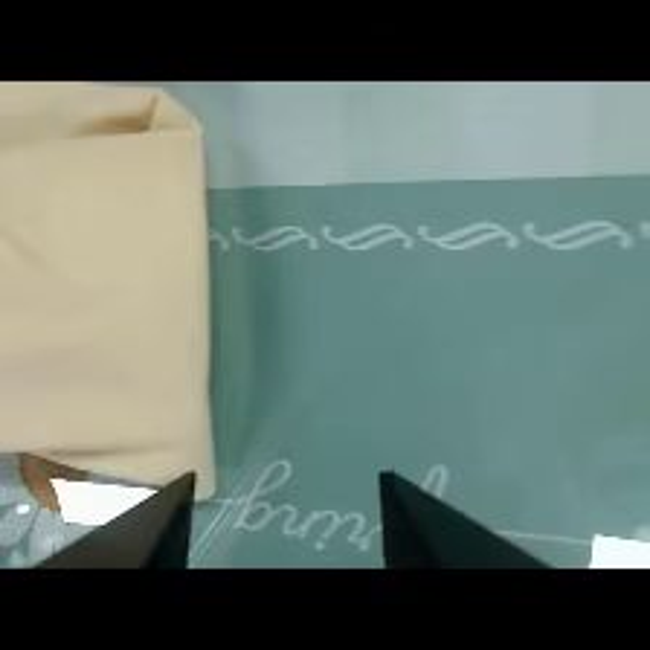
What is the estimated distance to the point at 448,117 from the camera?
22.7 cm

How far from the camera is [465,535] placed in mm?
147

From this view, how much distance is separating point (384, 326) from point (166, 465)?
116mm

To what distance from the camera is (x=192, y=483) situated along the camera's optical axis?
0.626ft

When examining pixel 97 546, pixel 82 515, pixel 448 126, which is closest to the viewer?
pixel 97 546

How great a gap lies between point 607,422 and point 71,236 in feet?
0.730

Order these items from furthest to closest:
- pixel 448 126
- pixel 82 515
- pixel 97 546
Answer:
pixel 82 515
pixel 448 126
pixel 97 546

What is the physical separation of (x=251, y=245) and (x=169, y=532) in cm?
13.6

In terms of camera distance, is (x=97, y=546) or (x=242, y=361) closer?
(x=97, y=546)

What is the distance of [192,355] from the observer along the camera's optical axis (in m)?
0.284

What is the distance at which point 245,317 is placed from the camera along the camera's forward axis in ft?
0.904

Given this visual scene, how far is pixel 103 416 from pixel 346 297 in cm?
12.0

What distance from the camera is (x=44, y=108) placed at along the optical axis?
0.864 feet

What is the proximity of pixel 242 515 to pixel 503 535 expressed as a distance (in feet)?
0.381

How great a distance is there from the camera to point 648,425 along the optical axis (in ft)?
0.791

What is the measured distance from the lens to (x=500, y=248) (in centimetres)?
23.7

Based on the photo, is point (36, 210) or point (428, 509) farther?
point (36, 210)

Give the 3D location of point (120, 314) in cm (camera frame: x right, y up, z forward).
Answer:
(-6.9, 2.0, 28.2)

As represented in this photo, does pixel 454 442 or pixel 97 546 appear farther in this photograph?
pixel 454 442

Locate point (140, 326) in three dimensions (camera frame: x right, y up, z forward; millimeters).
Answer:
(-60, 15, 282)

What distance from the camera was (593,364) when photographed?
0.789 ft

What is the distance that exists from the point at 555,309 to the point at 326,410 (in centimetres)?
9.8

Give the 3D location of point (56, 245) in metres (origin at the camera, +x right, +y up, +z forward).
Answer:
(-0.094, 0.049, 0.278)
